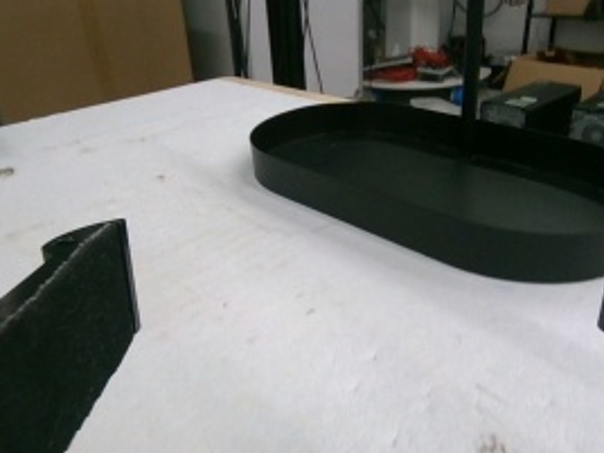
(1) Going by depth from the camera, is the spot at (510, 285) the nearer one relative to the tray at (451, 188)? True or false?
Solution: true
